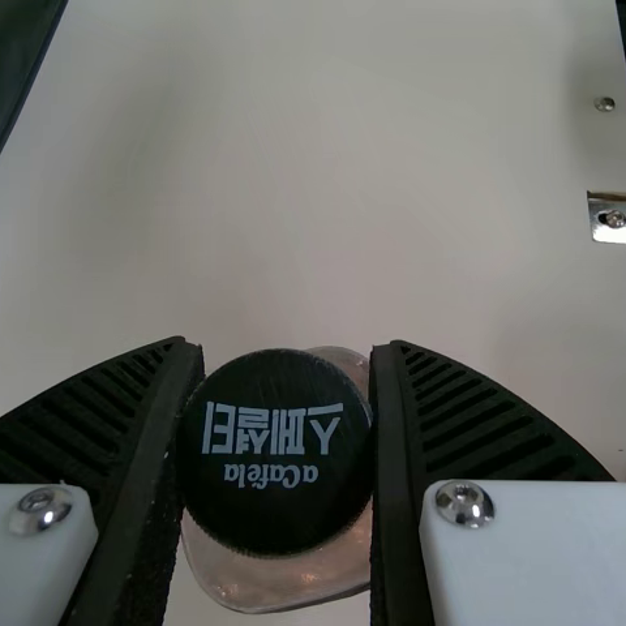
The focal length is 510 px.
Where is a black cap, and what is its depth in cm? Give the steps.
Position in the image: (274, 440)
Opposite edges: (274, 350), (274, 554)
Size in pixels = 554 - 350 = 204 px
Physical size ≈ 3.8 cm
Depth = focal length × physical size / size in pixels = 510 × 3.8 / 204 = 9.5 cm
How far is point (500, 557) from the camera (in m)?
0.06
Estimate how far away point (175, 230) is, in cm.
33.6
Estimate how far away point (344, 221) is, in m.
0.33
